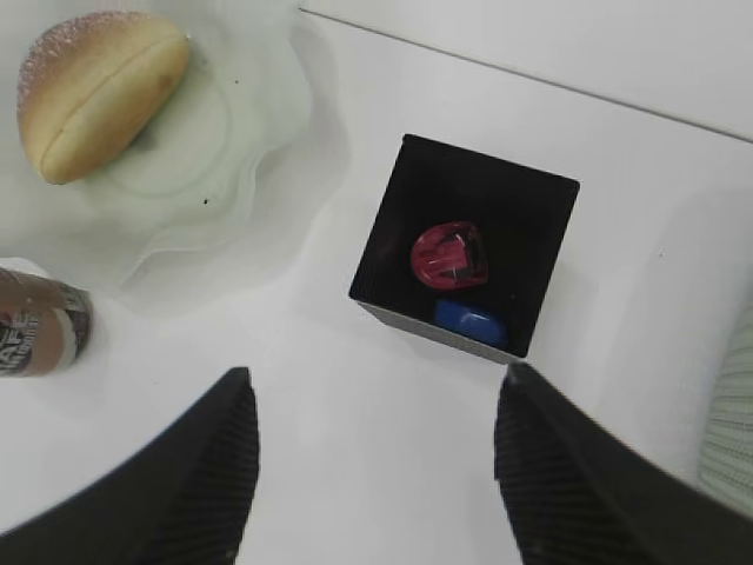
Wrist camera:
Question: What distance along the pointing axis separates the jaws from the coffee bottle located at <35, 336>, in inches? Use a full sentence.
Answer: Along the tool axis, the coffee bottle located at <35, 336> sits beyond the tool tip by 6.7 inches.

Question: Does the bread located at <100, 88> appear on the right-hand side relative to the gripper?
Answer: No.

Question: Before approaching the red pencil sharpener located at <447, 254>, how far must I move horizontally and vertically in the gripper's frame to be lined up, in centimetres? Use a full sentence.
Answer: In the gripper's own frame, pointing the fingers straight at the red pencil sharpener located at <447, 254> calls for a shift of 4.1 centimetres to the right and 4.7 centimetres down.

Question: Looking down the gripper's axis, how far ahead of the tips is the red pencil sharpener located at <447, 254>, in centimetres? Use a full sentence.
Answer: Moving straight along its axis, the tool tip reaches the level of the red pencil sharpener located at <447, 254> after 17.0 centimetres.

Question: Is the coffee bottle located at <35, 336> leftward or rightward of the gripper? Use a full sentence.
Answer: Relative to my fingers, the coffee bottle located at <35, 336> is on my left.

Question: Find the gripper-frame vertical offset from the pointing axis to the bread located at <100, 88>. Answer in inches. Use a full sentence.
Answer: The gripper's vertical error to the bread located at <100, 88>, expressed in its own frame, is 1.0 inches up.

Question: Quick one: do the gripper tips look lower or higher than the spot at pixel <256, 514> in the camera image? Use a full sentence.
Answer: In the camera image, the gripper tips appear higher than the spot at pixel <256, 514>.

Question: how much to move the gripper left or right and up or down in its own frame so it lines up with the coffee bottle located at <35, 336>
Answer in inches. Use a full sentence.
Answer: To center the coffee bottle located at <35, 336> on the tool axis, the gripper moves 6.9 inches to the left and 3.6 inches down.

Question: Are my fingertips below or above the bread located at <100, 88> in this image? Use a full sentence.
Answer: The fingertips appear below the bread located at <100, 88> in the image.

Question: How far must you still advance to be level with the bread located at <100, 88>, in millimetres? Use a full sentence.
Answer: Along where the gripper points, the separation between its tips and the bread located at <100, 88> is 241 millimetres.

